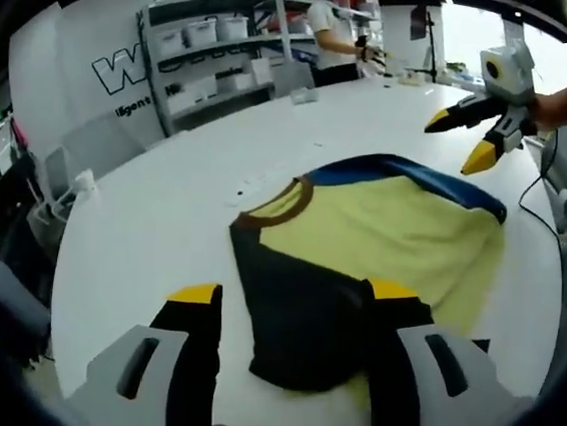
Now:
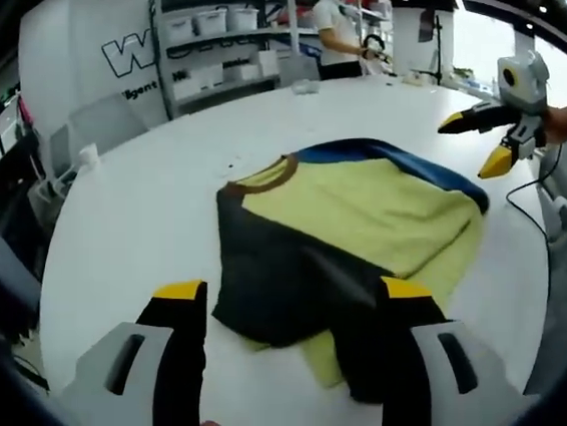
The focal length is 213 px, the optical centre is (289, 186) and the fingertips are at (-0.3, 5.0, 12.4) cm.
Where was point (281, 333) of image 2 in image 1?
[316, 377]
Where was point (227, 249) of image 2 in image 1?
[251, 292]
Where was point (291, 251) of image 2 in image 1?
[319, 291]
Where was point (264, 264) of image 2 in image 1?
[294, 308]
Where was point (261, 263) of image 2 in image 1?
[291, 308]
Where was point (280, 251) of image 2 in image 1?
[309, 292]
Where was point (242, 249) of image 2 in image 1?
[267, 291]
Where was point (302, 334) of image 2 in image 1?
[339, 378]
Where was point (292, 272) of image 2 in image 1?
[323, 315]
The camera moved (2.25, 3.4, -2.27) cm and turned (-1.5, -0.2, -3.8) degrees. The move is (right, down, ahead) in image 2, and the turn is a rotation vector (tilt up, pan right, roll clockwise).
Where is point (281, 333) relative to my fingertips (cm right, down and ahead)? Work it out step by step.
Same point in image 1: (316, 377)
Lens distortion: too large to triangulate
Depth ~ 14.3 cm
Right of the camera ~ -0.6 cm
Down from the camera ~ 11.9 cm
Offset = (right, down, depth) - fingertips = (-0.6, 11.9, 14.3) - (-0.3, 5.0, 12.4) = (-0.3, 6.9, 1.9) cm
Between the fingers? no
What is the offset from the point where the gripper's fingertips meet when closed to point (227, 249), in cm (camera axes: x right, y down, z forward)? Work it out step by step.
Same point in image 1: (251, 292)
Lens distortion: too large to triangulate
Depth ~ 22.6 cm
Right of the camera ~ -6.9 cm
Down from the camera ~ 7.1 cm
Offset = (right, down, depth) - fingertips = (-6.9, 7.1, 22.6) - (-0.3, 5.0, 12.4) = (-6.6, 2.1, 10.2) cm
Between the fingers? no
